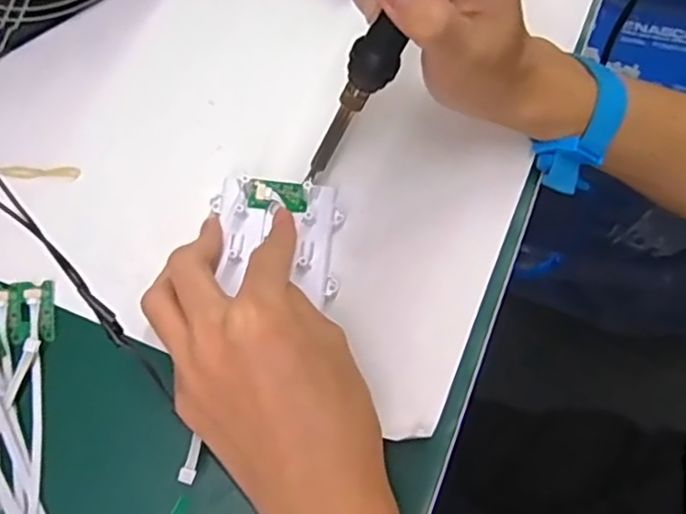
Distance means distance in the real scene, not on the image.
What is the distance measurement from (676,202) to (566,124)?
9.8cm

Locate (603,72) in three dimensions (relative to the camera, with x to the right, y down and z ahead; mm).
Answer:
(135, -96, 339)

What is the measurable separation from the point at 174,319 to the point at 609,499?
0.331m

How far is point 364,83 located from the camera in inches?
11.45

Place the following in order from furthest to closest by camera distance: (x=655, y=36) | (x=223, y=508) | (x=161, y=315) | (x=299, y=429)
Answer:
(x=655, y=36) > (x=223, y=508) > (x=161, y=315) > (x=299, y=429)

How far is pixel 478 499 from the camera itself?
1.484 ft

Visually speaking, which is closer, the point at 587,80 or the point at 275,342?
the point at 275,342

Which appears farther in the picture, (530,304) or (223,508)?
(530,304)

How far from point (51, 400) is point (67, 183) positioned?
11.5 cm

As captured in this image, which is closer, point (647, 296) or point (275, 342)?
point (275, 342)

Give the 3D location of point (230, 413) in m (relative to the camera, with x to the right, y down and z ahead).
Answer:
(-0.046, 0.063, 0.266)

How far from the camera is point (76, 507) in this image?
31.2 cm

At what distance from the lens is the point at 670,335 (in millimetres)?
798

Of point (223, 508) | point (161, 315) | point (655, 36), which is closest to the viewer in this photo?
point (161, 315)

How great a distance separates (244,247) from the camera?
33.9 cm

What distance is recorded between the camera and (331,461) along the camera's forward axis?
265mm

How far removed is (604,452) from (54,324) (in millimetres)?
380

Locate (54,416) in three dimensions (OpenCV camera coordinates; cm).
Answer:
(-14.2, 7.9, 32.3)

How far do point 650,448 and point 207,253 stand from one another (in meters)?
0.373

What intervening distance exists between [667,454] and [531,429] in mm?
104

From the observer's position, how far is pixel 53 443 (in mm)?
319

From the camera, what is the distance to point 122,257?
0.349 meters

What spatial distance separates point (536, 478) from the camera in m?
0.458
